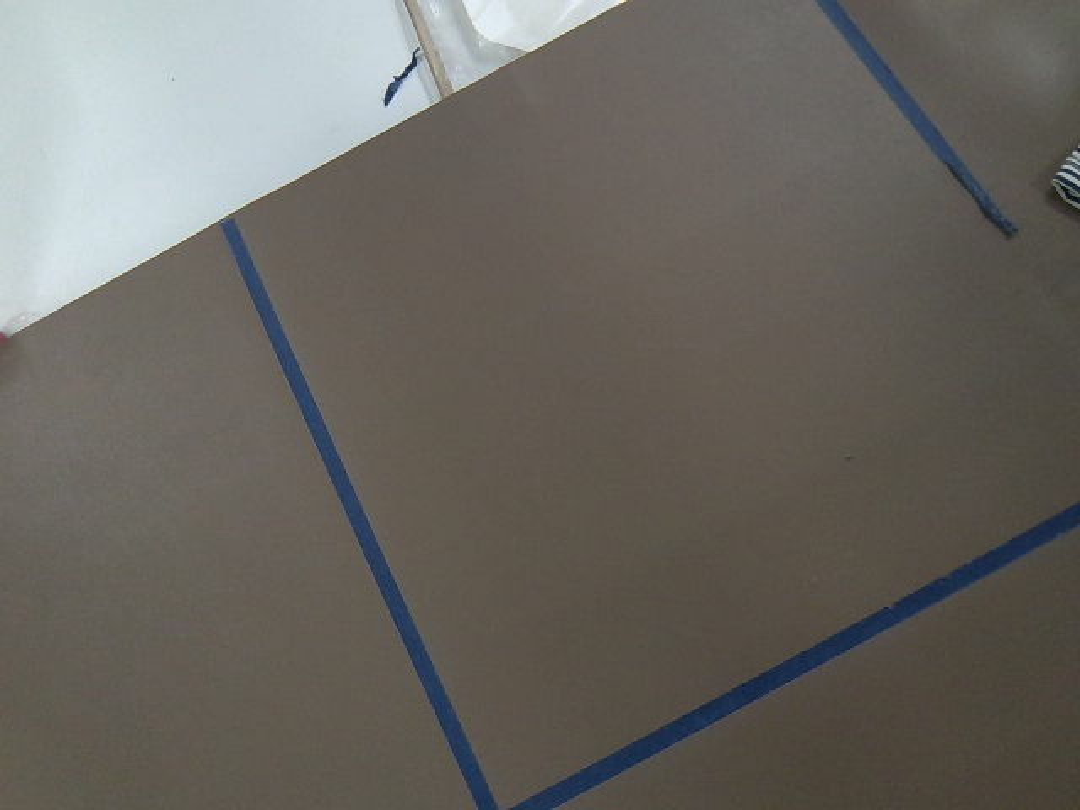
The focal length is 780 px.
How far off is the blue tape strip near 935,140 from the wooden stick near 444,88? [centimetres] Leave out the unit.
35.9
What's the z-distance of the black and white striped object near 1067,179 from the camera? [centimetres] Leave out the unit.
44.2
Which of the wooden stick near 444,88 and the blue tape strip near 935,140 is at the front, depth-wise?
blue tape strip
